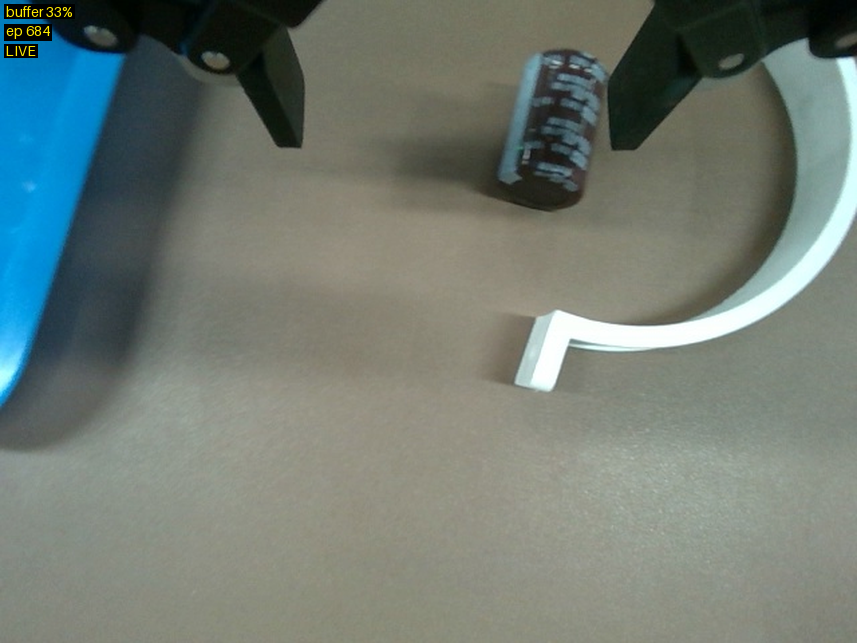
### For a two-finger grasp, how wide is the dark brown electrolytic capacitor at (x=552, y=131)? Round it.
Best guess: 3 centimeters.

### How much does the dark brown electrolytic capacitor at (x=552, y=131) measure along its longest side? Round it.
It's 5 centimeters long.

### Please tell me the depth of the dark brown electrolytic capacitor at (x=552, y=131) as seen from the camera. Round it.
17 centimeters.

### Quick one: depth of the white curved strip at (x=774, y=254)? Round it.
Its depth is about 19 centimeters.

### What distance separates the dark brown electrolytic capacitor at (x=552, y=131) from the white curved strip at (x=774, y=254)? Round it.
About 10 centimeters apart.

